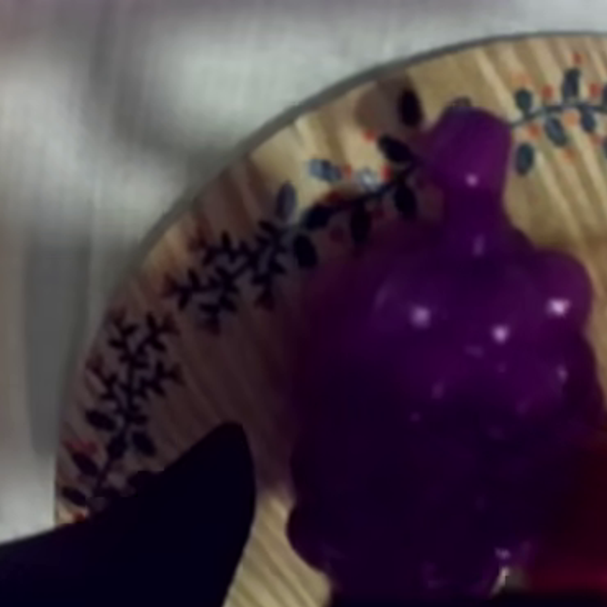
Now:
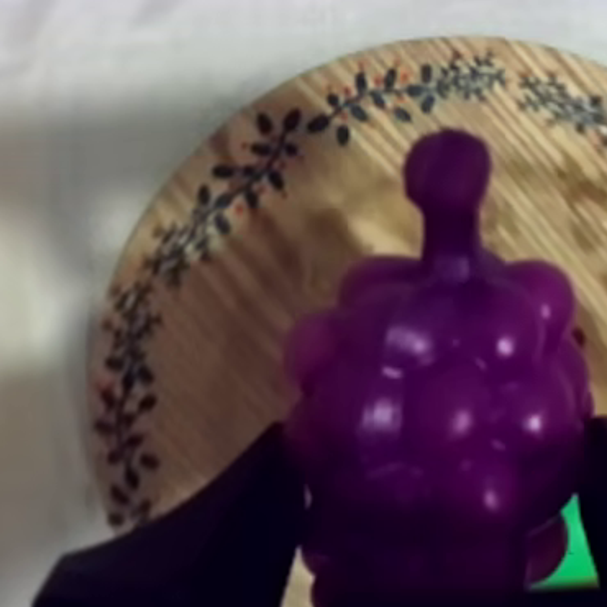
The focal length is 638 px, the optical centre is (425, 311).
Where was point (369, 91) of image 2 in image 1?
[579, 101]
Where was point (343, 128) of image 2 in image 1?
[527, 149]
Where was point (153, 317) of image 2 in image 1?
[167, 370]
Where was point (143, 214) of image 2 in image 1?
[178, 200]
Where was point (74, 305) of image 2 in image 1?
[50, 313]
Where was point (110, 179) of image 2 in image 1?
[136, 131]
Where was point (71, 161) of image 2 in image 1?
[79, 88]
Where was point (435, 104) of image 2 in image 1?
out of view
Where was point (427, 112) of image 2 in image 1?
out of view
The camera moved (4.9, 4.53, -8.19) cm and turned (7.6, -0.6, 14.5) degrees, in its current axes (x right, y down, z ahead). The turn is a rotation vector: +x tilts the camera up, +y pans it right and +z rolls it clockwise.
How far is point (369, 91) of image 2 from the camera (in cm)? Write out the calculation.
Match in image 1: (579, 101)
Lens distortion: too large to triangulate
Depth: about 23.3 cm
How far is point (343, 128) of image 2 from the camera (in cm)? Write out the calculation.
Match in image 1: (527, 149)
Lens distortion: too large to triangulate
Depth: about 23.3 cm
